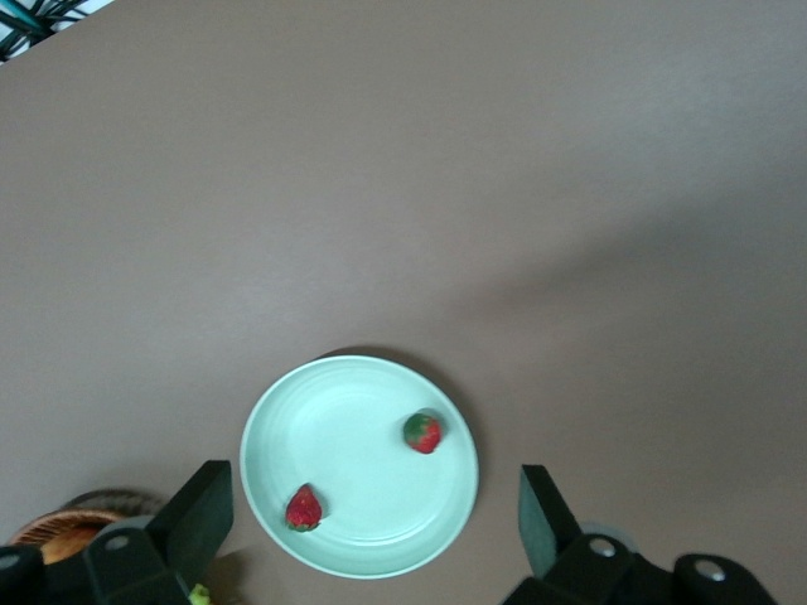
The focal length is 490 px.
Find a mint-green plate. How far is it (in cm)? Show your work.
Position in the image: (323, 429)
Edges: (241, 466), (477, 466)
Size in pixels = 477 - 241 = 236 px
Physical size ~ 19.8 cm
Distance from the camera = focal length * physical size / size in pixels = 490 * 19.8 / 236 = 41.1 cm
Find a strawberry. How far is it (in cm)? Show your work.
Position in the image: (304, 511)
Edges: (290, 501), (320, 516)
Size in pixels = sqrt((320 - 290)**2 + (516 - 501)**2) = 34 px
Physical size ~ 3.0 cm
Distance from the camera = focal length * physical size / size in pixels = 490 * 3.0 / 34 = 43.2 cm
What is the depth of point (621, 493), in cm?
40.8
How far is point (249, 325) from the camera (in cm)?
42.1
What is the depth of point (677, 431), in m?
0.396
